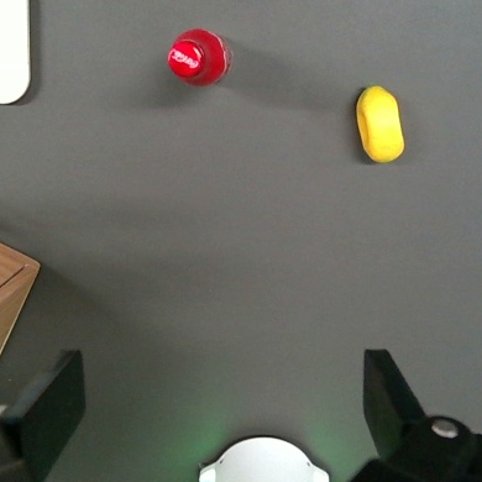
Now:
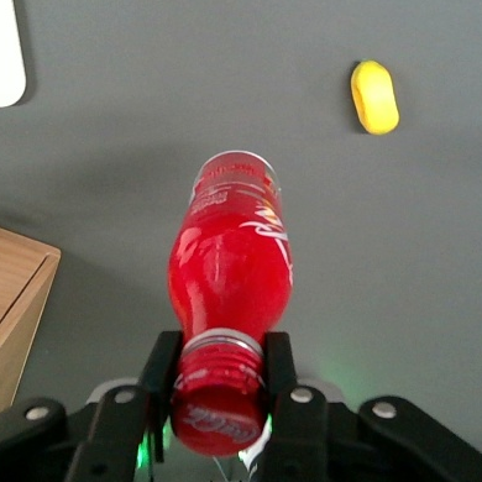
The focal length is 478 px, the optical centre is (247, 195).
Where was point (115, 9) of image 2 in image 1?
[127, 16]
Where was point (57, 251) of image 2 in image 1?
[37, 264]
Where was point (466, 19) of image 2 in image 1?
[475, 54]
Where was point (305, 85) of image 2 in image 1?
[310, 108]
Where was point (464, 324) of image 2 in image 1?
[470, 390]
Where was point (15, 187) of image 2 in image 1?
[3, 190]
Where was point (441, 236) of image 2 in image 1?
[447, 284]
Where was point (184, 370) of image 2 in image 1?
moved
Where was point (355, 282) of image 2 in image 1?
[351, 329]
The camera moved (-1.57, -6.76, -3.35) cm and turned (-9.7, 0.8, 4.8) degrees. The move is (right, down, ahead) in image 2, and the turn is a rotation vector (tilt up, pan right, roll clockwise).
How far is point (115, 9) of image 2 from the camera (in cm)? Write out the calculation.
Match in image 1: (127, 16)
Lens distortion: small
Without the rotation = (127, 16) rotated by (9.7, -0.8, -4.8) degrees = (90, -72)
Parallax in y = -72 - 9 = -81 px
Pixels from centre = -72 - 195 = -267 px
Depth = (focal length × move down - pixels from centre × move ahead) / parallax = (478 × (-6.76) - (-267) × (-3.35)) / (-81) = (-3231.28 - 894.45) / (-81) = -4125.73 / (-81) = 50.9 cm
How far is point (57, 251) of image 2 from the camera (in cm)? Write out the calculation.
Match in image 1: (37, 264)
Lens distortion: small
Without the rotation = (37, 264) rotated by (9.7, -0.8, -4.8) degrees = (35, 200)
Parallax in y = 200 - 251 = -51 px
Pixels from centre = 200 - 195 = 5 px
Depth = (focal length × move down - pixels from centre × move ahead) / parallax = (478 × (-6.76) - 5 × (-3.35)) / (-51) = (-3231.28 - (-16.75)) / (-51) = -3214.53 / (-51) = 63.0 cm
